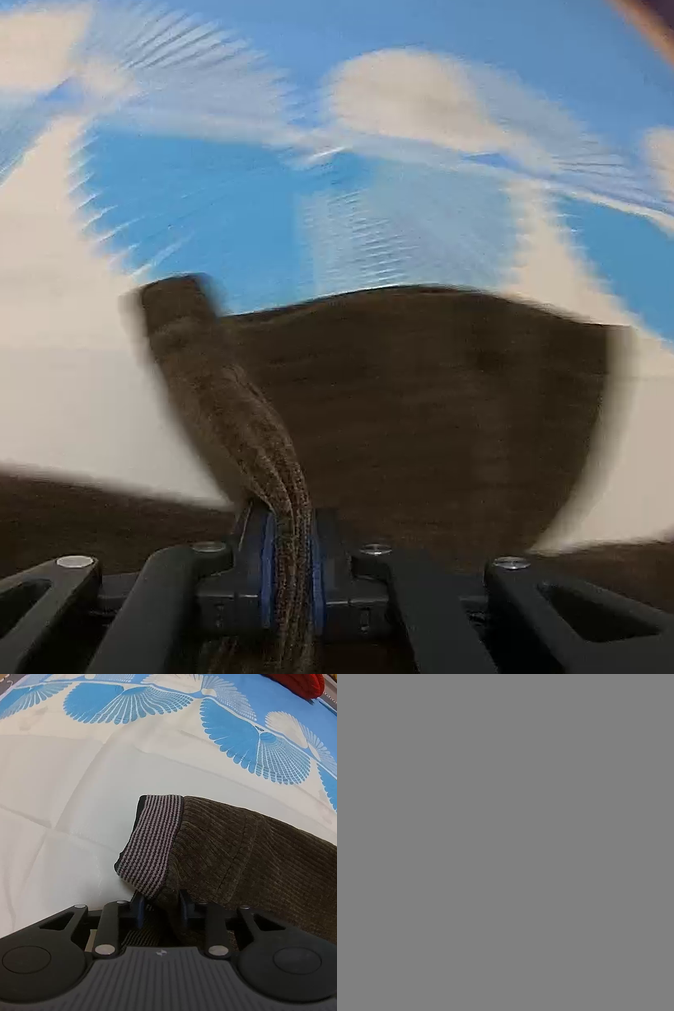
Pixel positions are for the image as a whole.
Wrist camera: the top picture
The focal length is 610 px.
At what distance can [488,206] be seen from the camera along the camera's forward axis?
0.39 metres

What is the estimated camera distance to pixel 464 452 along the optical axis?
0.22m

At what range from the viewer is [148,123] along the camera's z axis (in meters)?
0.34

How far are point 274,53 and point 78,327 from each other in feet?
0.92

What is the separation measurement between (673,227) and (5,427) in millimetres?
492

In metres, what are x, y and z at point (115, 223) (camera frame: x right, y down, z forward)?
(-0.109, -0.058, 0.290)

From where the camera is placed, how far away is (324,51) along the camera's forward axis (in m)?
0.45

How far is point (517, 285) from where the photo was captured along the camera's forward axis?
0.35m

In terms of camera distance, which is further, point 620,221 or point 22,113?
point 620,221

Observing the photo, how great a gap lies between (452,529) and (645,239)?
0.33 meters

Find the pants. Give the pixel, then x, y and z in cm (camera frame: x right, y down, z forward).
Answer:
[424,399], at (3.3, 2.4, 23.2)

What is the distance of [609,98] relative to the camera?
1.846 ft

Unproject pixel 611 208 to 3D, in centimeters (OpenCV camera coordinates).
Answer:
(21.2, -10.1, 43.6)

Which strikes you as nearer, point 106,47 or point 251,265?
point 251,265

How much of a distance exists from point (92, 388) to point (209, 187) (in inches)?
5.34

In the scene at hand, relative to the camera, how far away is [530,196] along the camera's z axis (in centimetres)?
40.9

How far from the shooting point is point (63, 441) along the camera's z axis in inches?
8.67

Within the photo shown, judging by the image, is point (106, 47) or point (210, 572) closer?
point (210, 572)
